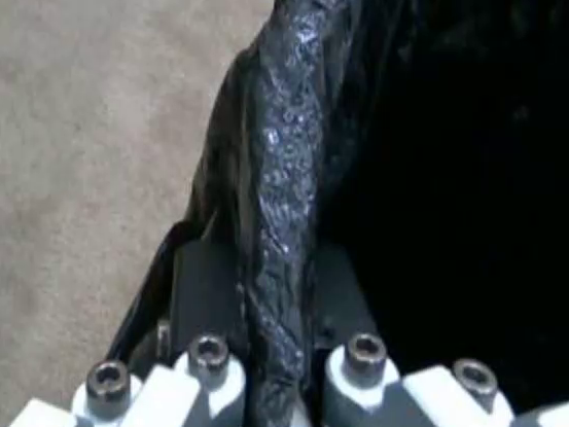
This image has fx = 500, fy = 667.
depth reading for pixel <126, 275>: 0.50 meters
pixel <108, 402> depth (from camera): 0.08 meters
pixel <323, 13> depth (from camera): 0.12 meters
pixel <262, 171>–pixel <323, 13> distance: 0.04 meters
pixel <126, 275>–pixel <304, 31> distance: 0.43 meters
